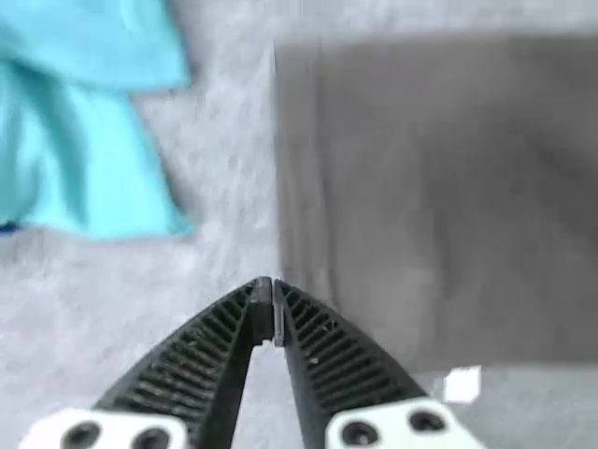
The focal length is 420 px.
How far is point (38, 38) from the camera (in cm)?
18.9
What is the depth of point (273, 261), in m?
0.210
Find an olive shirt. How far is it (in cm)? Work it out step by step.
Location: (439, 187)
Opposite edges: (436, 36), (440, 371)
Size in pixels = sqrt((440 - 436)**2 + (371 - 36)**2) = 335 px
True size ~ 16.2 cm
Depth = focal length * true size / size in pixels = 420 * 16.2 / 335 = 20.3 cm
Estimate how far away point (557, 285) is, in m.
0.211
